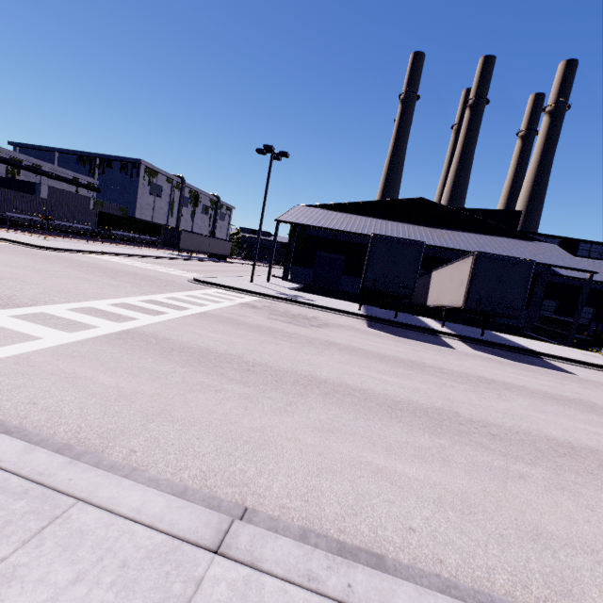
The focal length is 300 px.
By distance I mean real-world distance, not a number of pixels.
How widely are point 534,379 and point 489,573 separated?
1026cm

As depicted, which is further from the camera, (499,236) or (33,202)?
(33,202)

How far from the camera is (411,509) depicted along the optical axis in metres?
3.48

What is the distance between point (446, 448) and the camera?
4.94m

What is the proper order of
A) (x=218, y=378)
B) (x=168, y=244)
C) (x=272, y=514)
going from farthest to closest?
(x=168, y=244)
(x=218, y=378)
(x=272, y=514)

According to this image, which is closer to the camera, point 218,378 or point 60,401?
point 60,401

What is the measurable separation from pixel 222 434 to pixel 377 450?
2.29 meters

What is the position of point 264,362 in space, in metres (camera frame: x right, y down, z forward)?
(-0.91, 1.48, 7.36)

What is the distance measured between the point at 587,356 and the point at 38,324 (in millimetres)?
24941

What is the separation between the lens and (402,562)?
2.72 metres

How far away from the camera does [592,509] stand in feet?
13.4

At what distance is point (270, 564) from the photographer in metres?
2.26

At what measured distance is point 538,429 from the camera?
21.1ft

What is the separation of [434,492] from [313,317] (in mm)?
11053

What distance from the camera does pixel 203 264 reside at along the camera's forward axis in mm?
38281

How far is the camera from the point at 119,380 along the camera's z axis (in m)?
5.18

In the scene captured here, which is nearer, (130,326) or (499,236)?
(130,326)

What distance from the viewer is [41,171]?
1935 inches

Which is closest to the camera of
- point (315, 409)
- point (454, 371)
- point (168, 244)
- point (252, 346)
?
point (315, 409)

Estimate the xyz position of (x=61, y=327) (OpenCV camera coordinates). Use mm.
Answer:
(-5691, 615, 7156)

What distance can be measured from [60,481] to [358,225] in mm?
26247

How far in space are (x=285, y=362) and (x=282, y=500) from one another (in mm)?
4434

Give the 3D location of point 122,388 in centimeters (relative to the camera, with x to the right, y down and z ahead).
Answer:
(-292, 142, 493)
